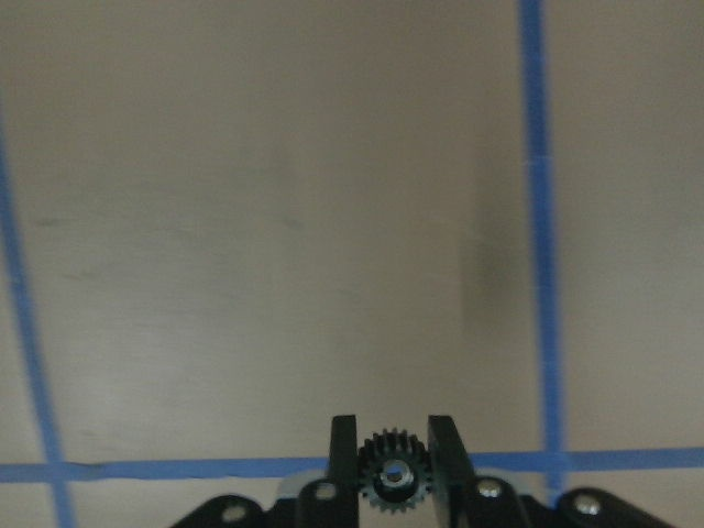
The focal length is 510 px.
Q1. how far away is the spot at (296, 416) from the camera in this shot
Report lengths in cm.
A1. 23.8 centimetres or so.

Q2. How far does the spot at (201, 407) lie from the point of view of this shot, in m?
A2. About 0.240 metres.

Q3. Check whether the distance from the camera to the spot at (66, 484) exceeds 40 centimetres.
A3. no

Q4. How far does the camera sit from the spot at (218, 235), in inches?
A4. It's 9.0 inches away.

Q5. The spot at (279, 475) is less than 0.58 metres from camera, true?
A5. yes

